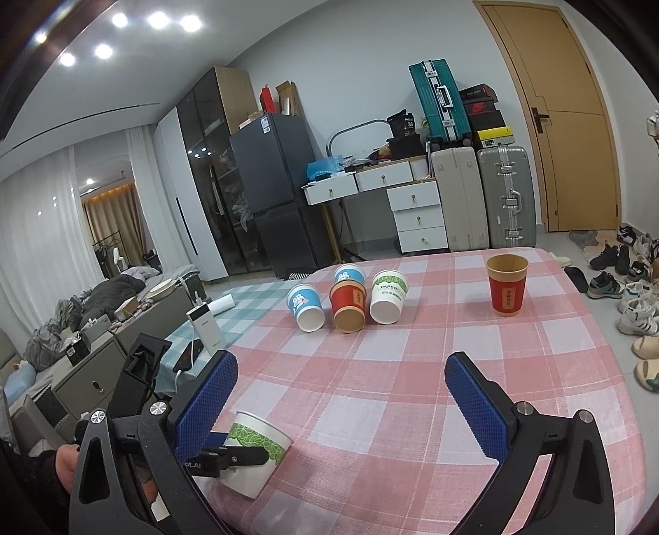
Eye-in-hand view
I'd like to know which is nearer the camera: the surface at (234, 170) or the surface at (338, 68). Answer in a sentence. Between the surface at (234, 170) and the surface at (338, 68), the one that comes first in depth is the surface at (338, 68).
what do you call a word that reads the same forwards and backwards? a palindrome
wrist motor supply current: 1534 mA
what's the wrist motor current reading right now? 1534 mA
Is it more than 0.14 meters from the camera to the red cup near (507, 286)? True or false? True.
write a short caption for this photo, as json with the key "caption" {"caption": "paper cups on a pink checked tablecloth in a room with suitcases and a dark fridge"}
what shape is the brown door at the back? a tall rectangle
Using depth, how far is the red cup near (507, 286) from the surface at (244, 108) in m? Answer in a sentence. The direct distance between the red cup near (507, 286) and the surface at (244, 108) works out to 2.83 meters.
Tell me how far into the scene the surface at (306, 415) sits, measured from the camera. Measure in m. Use a full sentence. The distance between the camera and the surface at (306, 415) comes out to 0.30 meters.
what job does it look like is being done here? it looks like paper cups are being picked up and gathered or arranged on the table.
